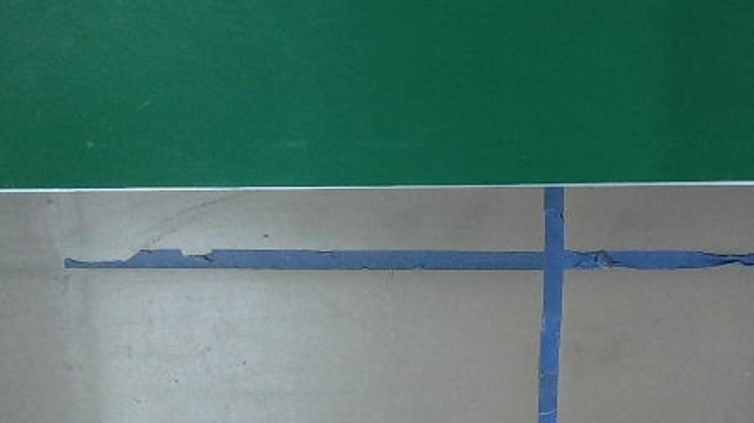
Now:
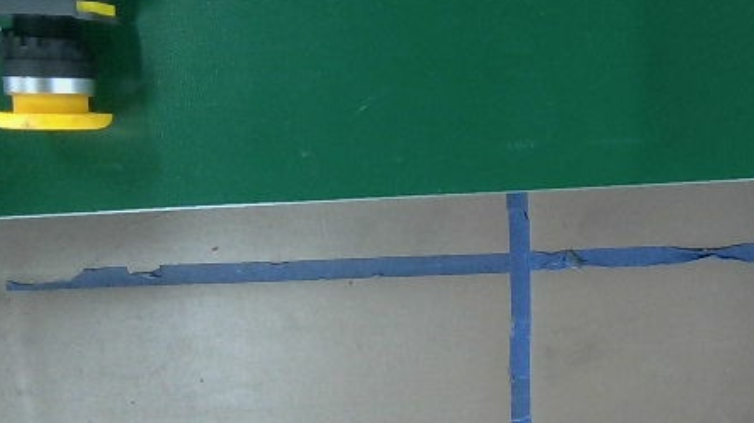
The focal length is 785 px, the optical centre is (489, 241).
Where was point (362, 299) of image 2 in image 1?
[402, 290]
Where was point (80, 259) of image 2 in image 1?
[137, 240]
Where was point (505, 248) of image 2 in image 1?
[540, 247]
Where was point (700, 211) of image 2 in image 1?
[726, 219]
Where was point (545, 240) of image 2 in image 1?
[579, 240]
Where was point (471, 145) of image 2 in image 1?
[520, 139]
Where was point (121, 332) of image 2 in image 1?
[171, 312]
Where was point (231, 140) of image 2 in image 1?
[299, 125]
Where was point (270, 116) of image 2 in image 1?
[337, 105]
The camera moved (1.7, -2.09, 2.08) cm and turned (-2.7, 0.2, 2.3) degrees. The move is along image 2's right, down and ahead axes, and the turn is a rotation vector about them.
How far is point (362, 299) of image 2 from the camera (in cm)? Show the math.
Match in image 1: (402, 290)
Lens distortion: small
Corrected for the turn = (402, 290) rotated by (2.7, -0.2, -2.3) degrees = (401, 256)
Shift in y = 256 - 299 = -43 px
Pixels from centre = 256 - 241 = 15 px
Depth = (focal length × move down - pixels from centre × move ahead) / shift = (785 × (-2.09) - 15 × 2.08) / (-43) = (-1640.65 - 31.2) / (-43) = -1671.85 / (-43) = 38.9 cm
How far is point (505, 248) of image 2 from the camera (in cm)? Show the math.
Match in image 1: (540, 247)
Lens distortion: small
Corrected for the turn = (540, 247) rotated by (2.7, -0.2, -2.3) degrees = (537, 208)
Shift in y = 208 - 248 = -40 px
Pixels from centre = 208 - 241 = -33 px
Depth = (focal length × move down - pixels from centre × move ahead) / shift = (785 × (-2.09) - (-33) × 2.08) / (-40) = (-1640.65 - (-68.64)) / (-40) = -1572.01 / (-40) = 39.3 cm
